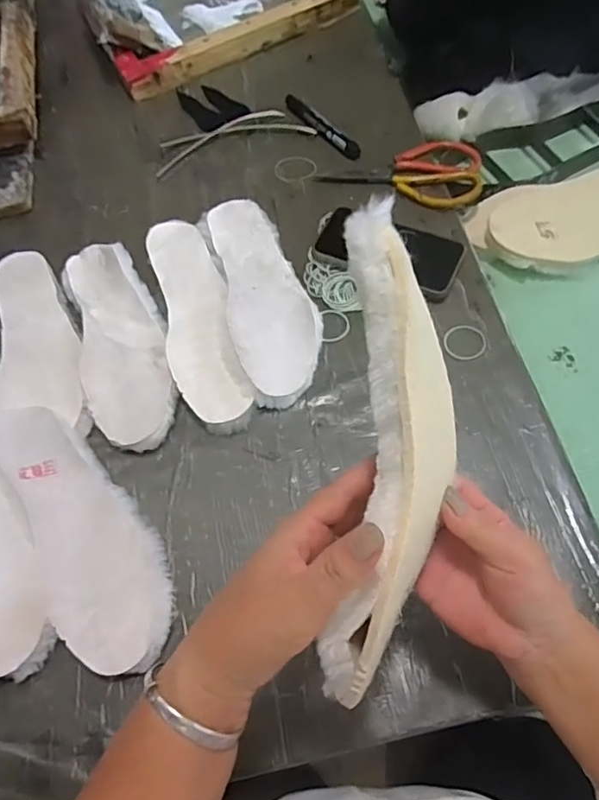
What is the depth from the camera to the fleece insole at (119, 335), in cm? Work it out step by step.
Opposite edges: (103, 244), (141, 452)
Real span across the view ≈ 22.4 cm
Span in pixels = √((141 - 103)² + (452 - 244)²) = 211 px
Focal length ≈ 540 px
Distance from the camera = focal length · real span / span in pixels = 540 · 22.4 / 211 = 57.3 cm
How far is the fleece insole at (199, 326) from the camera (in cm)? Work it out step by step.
Opposite edges: (170, 221), (224, 433)
Real span across the view ≈ 23.0 cm
Span in pixels = √((224 - 170)² + (433 - 221)²) = 219 px
Distance from the camera = focal length · real span / span in pixels = 540 · 23.0 / 219 = 56.7 cm
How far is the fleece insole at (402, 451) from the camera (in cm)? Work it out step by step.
Opposite edges: (387, 196), (352, 708)
Real span across the view ≈ 27.0 cm
Span in pixels = √((387 - 352)² + (708 - 196)²) = 513 px
Distance from the camera = focal length · real span / span in pixels = 540 · 27.0 / 513 = 28.4 cm
